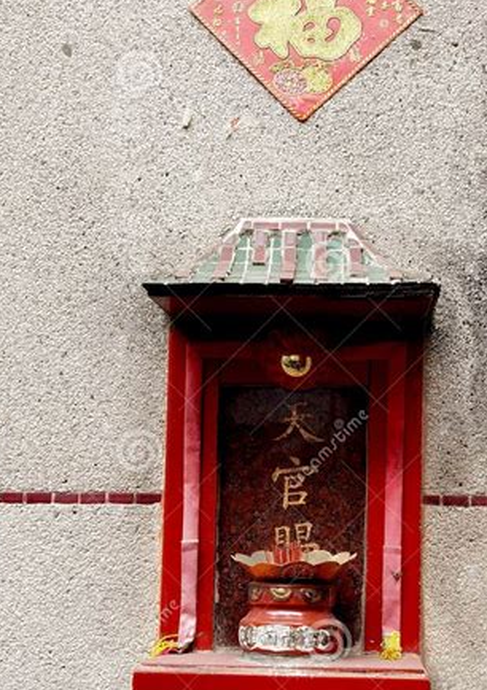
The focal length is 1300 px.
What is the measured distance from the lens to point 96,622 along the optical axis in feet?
8.01

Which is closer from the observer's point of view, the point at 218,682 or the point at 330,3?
the point at 218,682

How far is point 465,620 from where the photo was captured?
94.2 inches

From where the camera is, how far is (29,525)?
2.48 metres

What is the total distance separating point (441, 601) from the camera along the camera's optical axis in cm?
240

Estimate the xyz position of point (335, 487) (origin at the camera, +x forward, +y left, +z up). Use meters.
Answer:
(2.46, -0.17, -0.27)

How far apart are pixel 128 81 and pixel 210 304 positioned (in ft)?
1.82

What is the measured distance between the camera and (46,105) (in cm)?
261

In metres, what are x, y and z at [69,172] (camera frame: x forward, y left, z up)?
(2.58, 0.35, 0.34)

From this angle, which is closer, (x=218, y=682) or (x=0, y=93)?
(x=218, y=682)

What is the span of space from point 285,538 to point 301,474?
12cm

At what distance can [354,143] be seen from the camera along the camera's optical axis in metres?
2.56

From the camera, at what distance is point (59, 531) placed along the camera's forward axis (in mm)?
2469

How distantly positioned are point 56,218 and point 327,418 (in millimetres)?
667

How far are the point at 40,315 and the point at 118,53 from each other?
55 centimetres

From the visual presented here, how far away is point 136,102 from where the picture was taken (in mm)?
2597

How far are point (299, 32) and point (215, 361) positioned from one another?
2.26 feet

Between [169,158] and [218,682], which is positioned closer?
[218,682]

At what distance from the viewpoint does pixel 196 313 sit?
2.40 meters

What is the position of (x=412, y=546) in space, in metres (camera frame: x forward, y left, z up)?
(2.40, -0.31, -0.37)

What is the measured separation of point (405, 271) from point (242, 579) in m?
0.67
